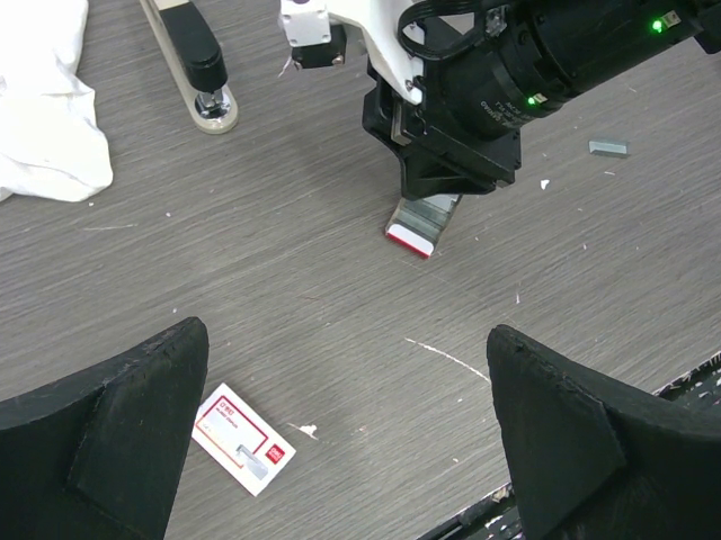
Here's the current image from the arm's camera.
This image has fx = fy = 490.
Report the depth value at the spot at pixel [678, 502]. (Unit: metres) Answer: I'd estimate 0.062 m.
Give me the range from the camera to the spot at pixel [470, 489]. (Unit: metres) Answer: 0.346 m from the camera.
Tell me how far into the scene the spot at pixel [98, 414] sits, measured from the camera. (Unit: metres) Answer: About 0.084 m.
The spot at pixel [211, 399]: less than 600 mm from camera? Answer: yes
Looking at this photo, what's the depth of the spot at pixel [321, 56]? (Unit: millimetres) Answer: It's about 230 mm away.
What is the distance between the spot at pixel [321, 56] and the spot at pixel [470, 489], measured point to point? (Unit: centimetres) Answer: I'd say 30.0 cm.
